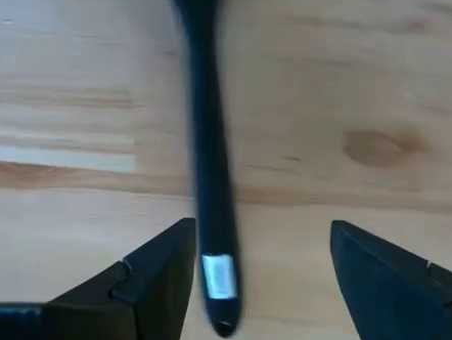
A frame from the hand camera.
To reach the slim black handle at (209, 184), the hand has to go left.
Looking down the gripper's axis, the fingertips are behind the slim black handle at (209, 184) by 1.7in.
